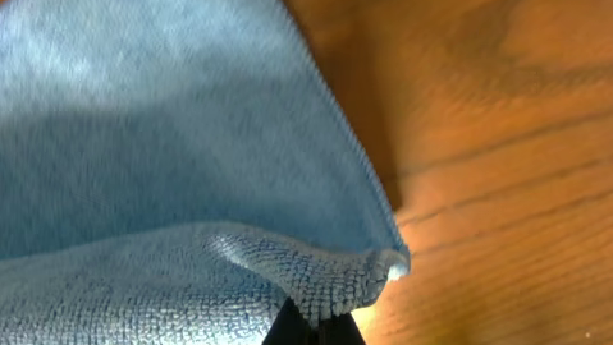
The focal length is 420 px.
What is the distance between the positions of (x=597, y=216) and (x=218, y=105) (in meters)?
0.164

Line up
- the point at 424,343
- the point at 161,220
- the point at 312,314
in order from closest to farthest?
the point at 312,314, the point at 161,220, the point at 424,343

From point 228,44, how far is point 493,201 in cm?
12.4

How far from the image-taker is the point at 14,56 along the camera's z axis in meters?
0.162

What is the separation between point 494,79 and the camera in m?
0.156

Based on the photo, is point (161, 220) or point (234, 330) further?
point (161, 220)

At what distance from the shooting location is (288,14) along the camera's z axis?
6.03 inches

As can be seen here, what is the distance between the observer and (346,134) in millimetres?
164

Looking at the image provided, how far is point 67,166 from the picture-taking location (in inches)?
6.93

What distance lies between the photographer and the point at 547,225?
175 millimetres

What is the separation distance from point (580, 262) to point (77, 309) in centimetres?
19.8

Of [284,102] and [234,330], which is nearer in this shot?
[234,330]

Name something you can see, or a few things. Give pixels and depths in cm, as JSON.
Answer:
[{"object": "cloth", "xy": [97, 191], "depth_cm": 17.8}]

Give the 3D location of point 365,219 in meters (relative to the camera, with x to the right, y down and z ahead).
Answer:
(0.024, 0.019, 0.172)

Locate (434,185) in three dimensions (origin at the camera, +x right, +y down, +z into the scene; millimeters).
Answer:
(53, 6, 172)

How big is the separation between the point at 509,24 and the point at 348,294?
12.0 centimetres

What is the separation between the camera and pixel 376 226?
0.570ft

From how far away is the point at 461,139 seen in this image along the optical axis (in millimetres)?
165
